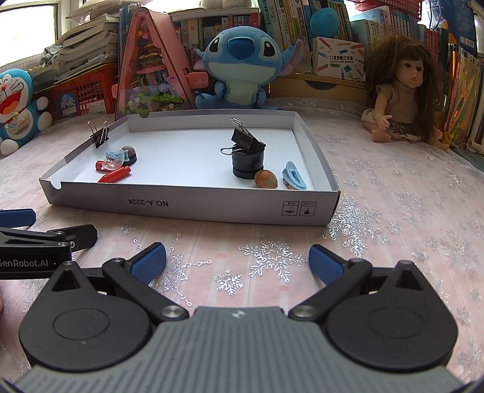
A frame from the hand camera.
A tool is carried from the binder clip at pixel (99, 135) straight over to the brown ball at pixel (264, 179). Does it head left or right in the picture?
Options: left | right
right

From the camera's view, which side of the brown ball should you push, left or right, to slide it toward the binder clip at pixel (99, 135)?
Options: right | left
right

